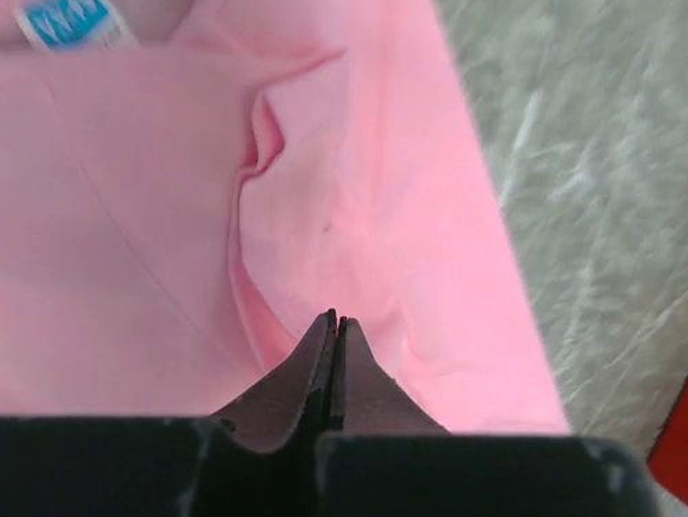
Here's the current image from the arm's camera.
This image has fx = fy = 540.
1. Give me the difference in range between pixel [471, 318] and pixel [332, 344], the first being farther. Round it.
Estimated 18 centimetres.
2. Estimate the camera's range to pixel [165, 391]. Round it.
Maybe 21 centimetres.
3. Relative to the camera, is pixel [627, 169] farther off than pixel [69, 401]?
yes
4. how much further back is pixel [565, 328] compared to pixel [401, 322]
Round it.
It's 10 centimetres farther away.
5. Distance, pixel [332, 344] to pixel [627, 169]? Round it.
I'd say 30 centimetres.
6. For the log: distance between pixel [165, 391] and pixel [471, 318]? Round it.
Straight line: 17 centimetres.
